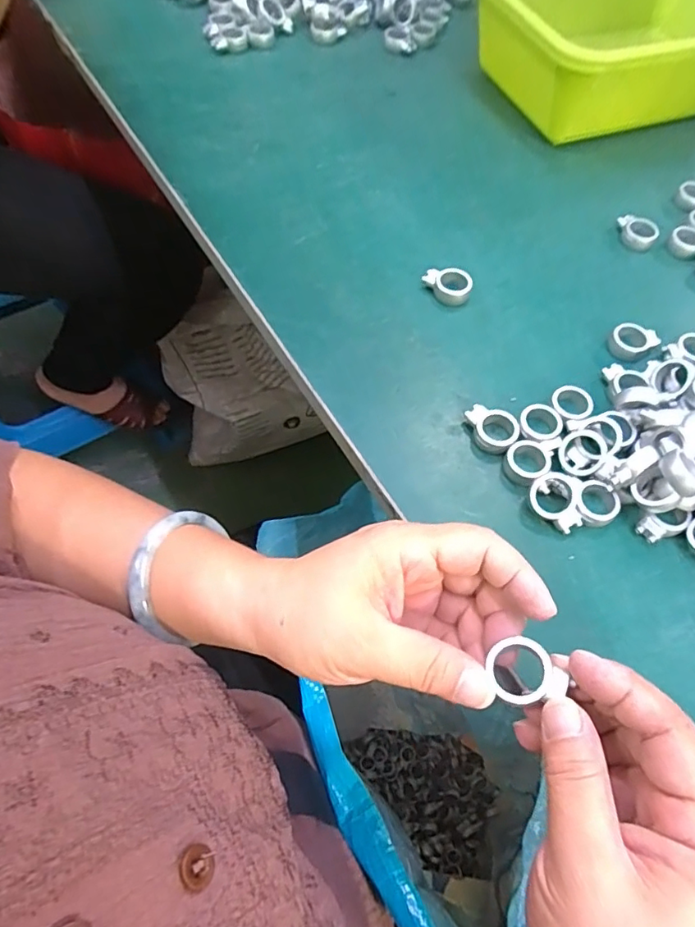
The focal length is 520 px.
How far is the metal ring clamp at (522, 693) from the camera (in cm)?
20.4
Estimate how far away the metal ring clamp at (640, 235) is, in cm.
40.8
